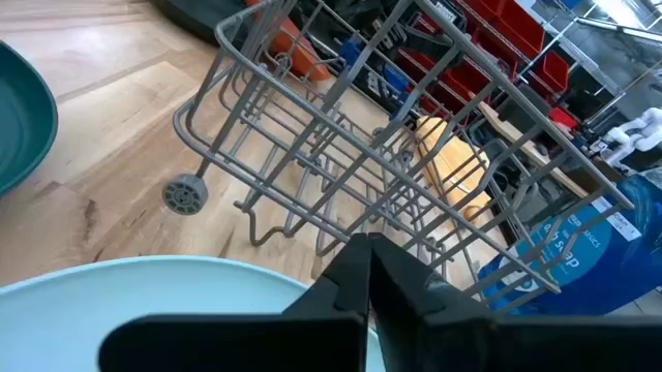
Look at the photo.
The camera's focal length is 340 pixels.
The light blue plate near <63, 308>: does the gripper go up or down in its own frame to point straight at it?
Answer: Down
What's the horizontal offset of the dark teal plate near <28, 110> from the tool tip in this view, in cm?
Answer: 20.1 centimetres left
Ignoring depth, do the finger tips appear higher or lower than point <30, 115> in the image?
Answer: Lower
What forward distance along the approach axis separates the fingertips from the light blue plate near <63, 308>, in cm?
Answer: Around 2.2 centimetres
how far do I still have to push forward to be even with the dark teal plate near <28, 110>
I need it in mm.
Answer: Around 114 millimetres
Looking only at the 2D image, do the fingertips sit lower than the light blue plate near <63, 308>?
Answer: No
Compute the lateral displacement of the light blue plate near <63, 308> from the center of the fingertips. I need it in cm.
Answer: 13.0 centimetres left
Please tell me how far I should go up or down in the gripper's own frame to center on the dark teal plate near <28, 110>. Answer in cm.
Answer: 2.8 centimetres up
